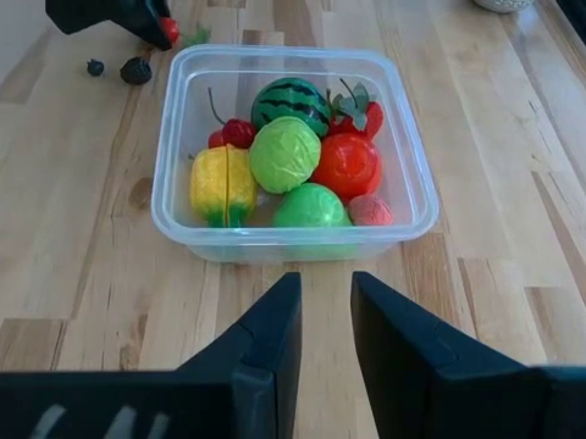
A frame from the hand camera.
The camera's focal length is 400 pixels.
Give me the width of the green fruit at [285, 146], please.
About 49 mm, judging by the image.
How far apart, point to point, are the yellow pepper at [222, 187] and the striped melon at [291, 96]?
It comes to 86 mm.
